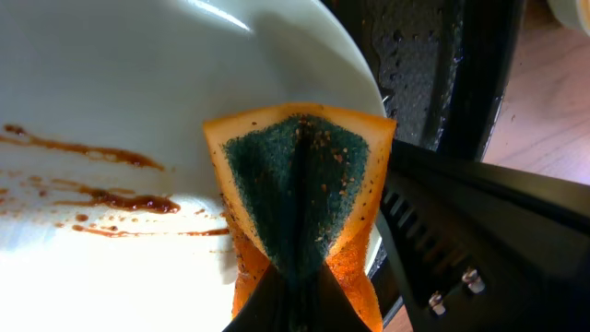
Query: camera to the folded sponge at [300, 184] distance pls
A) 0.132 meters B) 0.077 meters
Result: B)
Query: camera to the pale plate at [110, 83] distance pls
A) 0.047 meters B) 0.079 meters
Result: B)
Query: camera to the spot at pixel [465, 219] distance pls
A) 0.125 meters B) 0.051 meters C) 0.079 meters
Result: C)
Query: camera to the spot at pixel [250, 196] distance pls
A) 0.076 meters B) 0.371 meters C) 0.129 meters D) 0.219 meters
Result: A)
